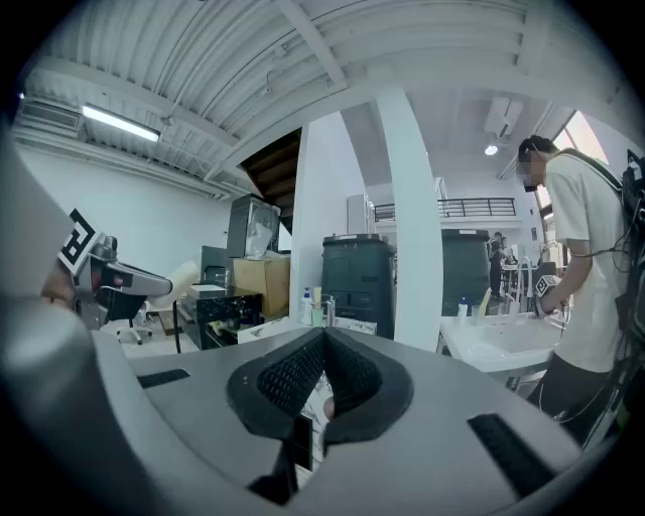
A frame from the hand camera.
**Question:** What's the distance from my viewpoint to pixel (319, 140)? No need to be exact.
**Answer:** 1.6m

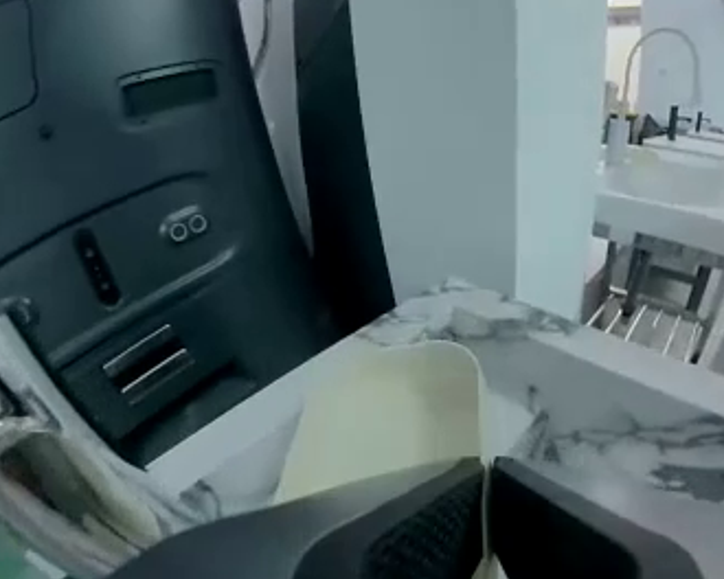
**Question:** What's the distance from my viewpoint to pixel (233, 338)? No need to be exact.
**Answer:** 0.5m

